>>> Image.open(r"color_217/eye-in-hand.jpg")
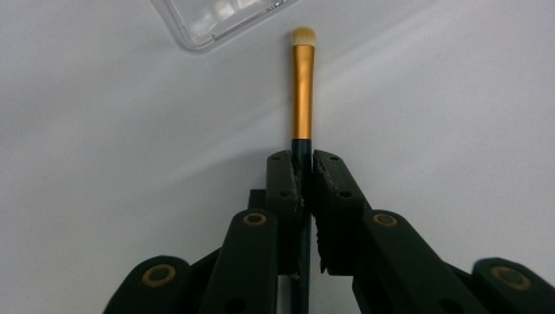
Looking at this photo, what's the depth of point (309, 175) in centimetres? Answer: 9.4 centimeters
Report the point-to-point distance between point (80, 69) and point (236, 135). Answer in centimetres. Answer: 6.7 centimeters
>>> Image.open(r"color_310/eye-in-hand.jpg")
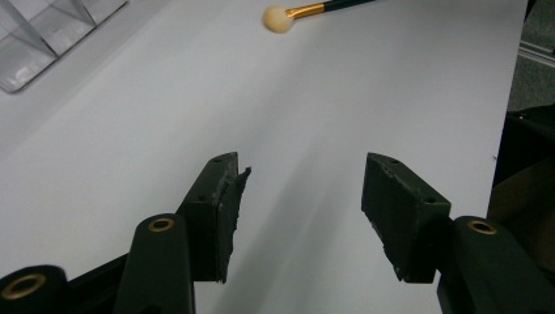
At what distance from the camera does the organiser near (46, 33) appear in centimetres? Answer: 23.0 centimeters
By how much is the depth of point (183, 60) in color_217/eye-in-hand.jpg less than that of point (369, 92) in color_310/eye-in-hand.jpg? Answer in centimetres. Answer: 10.4 centimeters
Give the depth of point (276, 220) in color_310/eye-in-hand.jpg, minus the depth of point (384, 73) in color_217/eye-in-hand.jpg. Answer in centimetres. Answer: 6.0 centimeters
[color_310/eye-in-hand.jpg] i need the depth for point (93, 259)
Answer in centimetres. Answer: 16.3 centimeters
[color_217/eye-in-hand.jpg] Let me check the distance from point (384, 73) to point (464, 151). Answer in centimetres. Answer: 4.5 centimeters
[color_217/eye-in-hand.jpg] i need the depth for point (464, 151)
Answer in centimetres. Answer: 11.4 centimeters
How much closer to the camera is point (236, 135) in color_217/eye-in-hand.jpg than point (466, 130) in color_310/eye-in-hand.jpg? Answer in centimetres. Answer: 9.1 centimeters
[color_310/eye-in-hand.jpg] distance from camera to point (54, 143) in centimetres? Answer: 19.6 centimeters
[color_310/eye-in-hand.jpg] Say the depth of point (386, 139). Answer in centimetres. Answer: 20.0 centimeters
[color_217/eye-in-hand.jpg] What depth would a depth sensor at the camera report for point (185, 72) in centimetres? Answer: 11.3 centimeters
